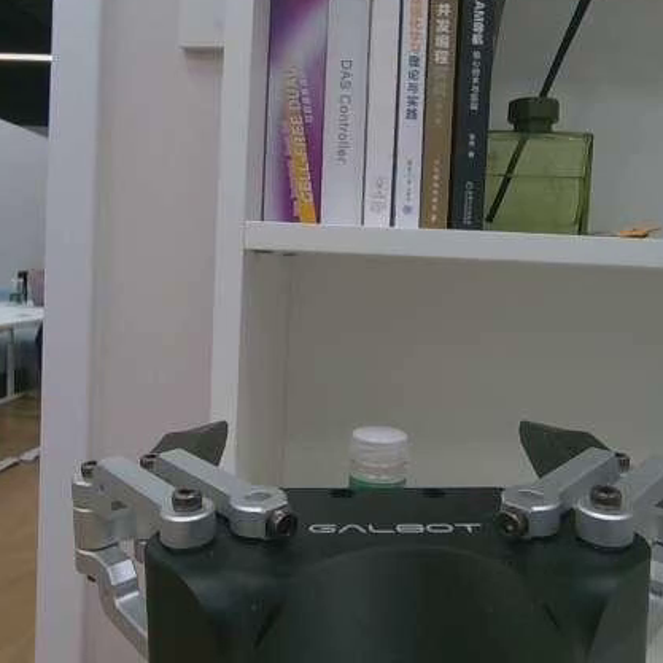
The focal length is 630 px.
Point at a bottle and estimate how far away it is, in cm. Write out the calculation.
Pixel: (377, 447)
Edges: (350, 457), (407, 457)
Size in pixels = 407 − 350 = 57 px
Actual size ≈ 3.9 cm
Distance from the camera = focal length × actual size ÷ size in pixels = 630 × 3.9 ÷ 57 = 43.1 cm
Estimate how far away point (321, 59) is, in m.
0.452
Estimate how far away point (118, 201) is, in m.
0.655
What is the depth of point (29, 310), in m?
3.338
